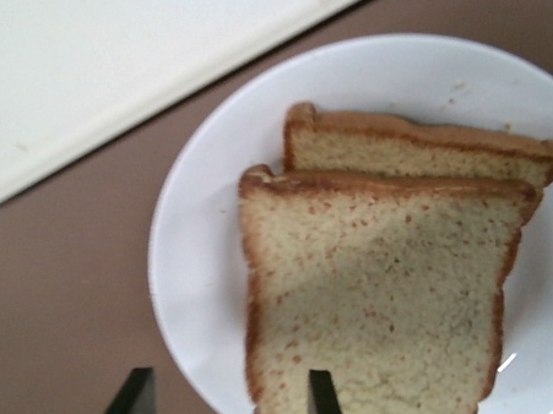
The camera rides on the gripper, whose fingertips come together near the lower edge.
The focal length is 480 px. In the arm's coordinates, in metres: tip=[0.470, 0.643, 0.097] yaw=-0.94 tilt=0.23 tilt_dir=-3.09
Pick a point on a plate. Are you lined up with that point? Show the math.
Plate: pixel (200, 235)
Spot straight below the gripper: (251, 332)
Offset right in the image ≈ -0.029 m
Offset up in the image ≈ 0.031 m
Image right, in the arm's axes = (cos(yaw), sin(yaw)) = (cos(-0.94), sin(-0.94)) = (0.590, -0.808)
Image up, in the arm's axes = (-sin(yaw), cos(yaw)) = (0.808, 0.590)
Move = offset right × image right + offset up × image up = -0.029 × (0.590, -0.808) + 0.031 × (0.808, 0.590) = (0.008, 0.042) m
Target = tip + move = (0.470, 0.643) + (0.008, 0.042) = (0.478, 0.685) m
Length of the move = √(0.008² + 0.042²) = 0.043 m
Lined up (within 0.02 m)? 0.043 ≥ 0.02, so no
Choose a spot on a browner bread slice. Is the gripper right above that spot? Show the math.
Browner bread slice: pixel (421, 150)
Spot straight below the gripper: (251, 332)
Offset right in the image ≈ 0.068 m
Offset up in the image ≈ 0.076 m
Image right, in the arm's axes = (cos(yaw), sin(yaw)) = (cos(-0.94), sin(-0.94)) = (0.590, -0.808)
Image up, in the arm's axes = (-sin(yaw), cos(yaw)) = (0.808, 0.590)
Move = offset right × image right + offset up × image up = 0.068 × (0.590, -0.808) + 0.076 × (0.808, 0.590) = (0.102, -0.010) m
Target = tip + move = (0.470, 0.643) + (0.102, -0.010) = (0.572, 0.633) m
Length of the move = √(0.102² + (-0.010)²) = 0.102 m
Lined up (within 0.02 m)? 0.102 ≥ 0.02, so no
